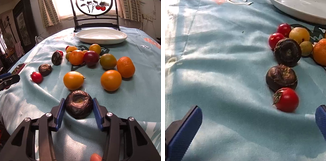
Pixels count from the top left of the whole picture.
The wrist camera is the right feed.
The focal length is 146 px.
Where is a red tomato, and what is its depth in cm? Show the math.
Position in the image: (286, 100)
Edges: (286, 87), (286, 112)
Apparent size = 112 − 87 = 25 px
Real size ≈ 2.9 cm
Depth = focal length × real size / apparent size = 146 × 2.9 / 25 = 16.9 cm
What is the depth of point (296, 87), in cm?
20.3
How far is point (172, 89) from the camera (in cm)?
17.9
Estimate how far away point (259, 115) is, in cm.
16.0
